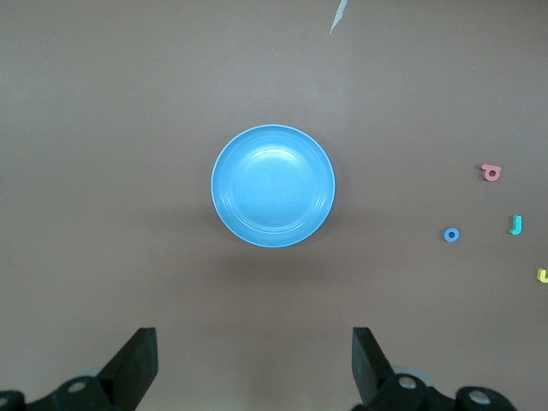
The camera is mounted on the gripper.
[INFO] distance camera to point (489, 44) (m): 0.51
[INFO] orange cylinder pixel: Not in this picture
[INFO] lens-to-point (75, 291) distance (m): 0.59
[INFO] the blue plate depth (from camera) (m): 0.54
